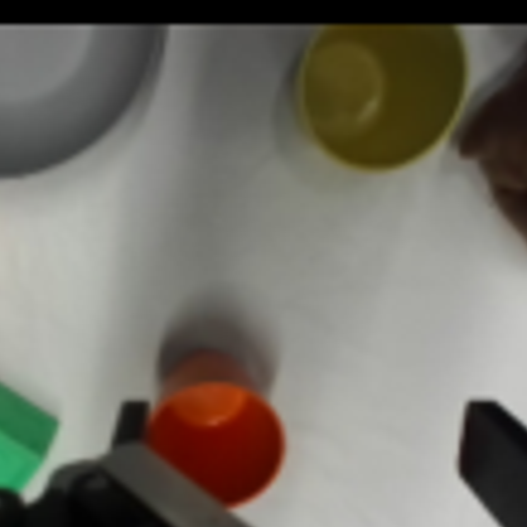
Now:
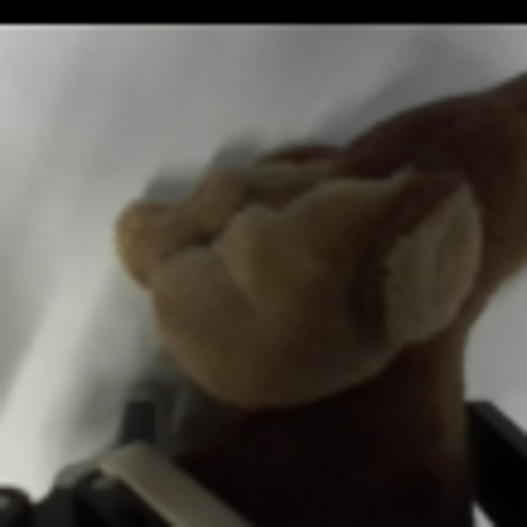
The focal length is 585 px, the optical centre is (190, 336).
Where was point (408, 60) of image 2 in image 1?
out of view
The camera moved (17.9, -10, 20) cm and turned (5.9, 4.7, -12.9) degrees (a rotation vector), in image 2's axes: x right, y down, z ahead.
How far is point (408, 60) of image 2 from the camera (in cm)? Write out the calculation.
In image 1: out of view, so can't triangulate
Depth by eye ≈ 14.6 cm
